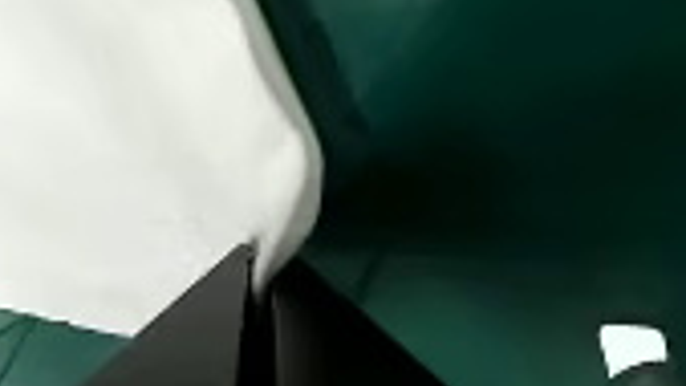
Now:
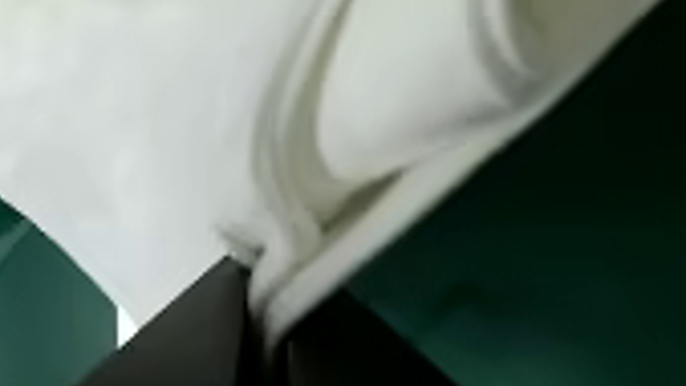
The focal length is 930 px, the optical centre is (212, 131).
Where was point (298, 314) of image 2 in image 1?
on the gripper
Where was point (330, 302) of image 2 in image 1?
on the gripper
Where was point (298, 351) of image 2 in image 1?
on the gripper
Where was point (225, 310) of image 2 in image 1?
on the gripper
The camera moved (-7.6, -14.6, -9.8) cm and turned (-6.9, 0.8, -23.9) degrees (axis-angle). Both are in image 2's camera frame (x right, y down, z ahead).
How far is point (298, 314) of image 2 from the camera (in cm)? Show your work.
Match in image 1: it moves with the camera, so can't triangulate
Depth by eye ≈ 13.2 cm
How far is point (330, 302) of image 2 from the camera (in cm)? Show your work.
Match in image 1: it moves with the camera, so can't triangulate
Depth by eye ≈ 13.5 cm
